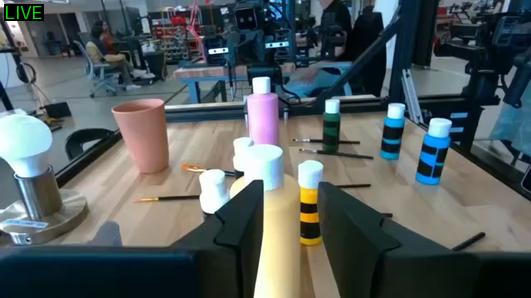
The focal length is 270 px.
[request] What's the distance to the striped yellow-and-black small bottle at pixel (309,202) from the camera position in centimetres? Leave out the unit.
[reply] 28.8
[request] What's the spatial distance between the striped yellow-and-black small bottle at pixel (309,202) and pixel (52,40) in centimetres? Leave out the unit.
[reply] 596.5
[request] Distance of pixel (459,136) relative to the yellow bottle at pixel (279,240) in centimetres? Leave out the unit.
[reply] 79.6
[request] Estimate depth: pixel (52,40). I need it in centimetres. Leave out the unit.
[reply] 453.6
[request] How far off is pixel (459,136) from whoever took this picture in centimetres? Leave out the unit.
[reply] 75.5
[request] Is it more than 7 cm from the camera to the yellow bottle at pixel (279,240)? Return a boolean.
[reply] True
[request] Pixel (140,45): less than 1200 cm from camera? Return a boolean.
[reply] True
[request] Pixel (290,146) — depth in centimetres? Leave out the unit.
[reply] 56.9
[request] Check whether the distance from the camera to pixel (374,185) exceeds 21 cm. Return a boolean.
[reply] True
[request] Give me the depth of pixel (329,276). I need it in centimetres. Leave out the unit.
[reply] 27.7
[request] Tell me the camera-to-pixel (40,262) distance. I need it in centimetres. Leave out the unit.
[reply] 3.4
